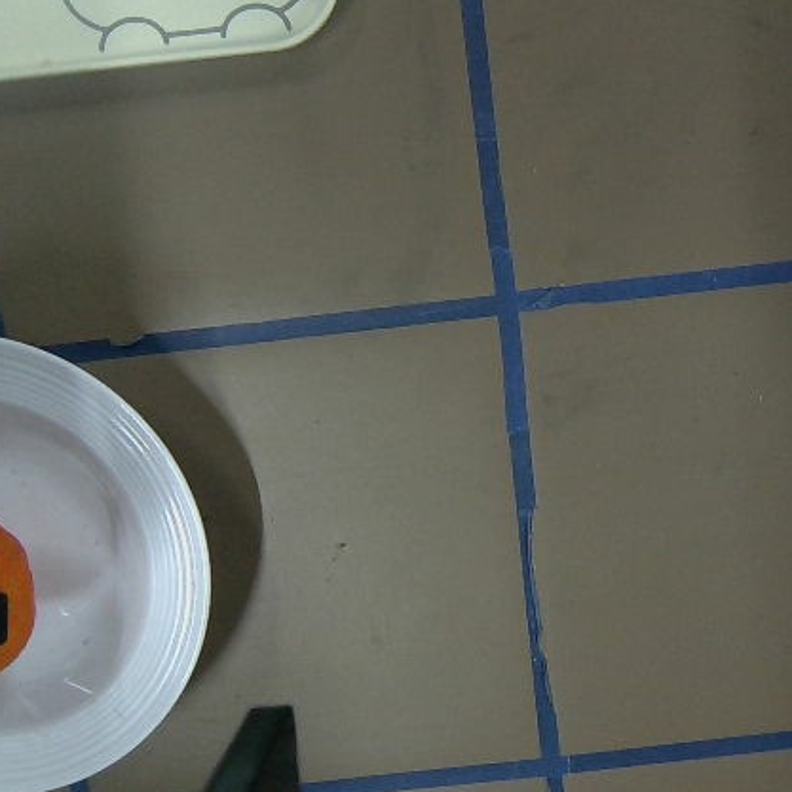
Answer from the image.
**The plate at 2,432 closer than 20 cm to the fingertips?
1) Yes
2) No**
2

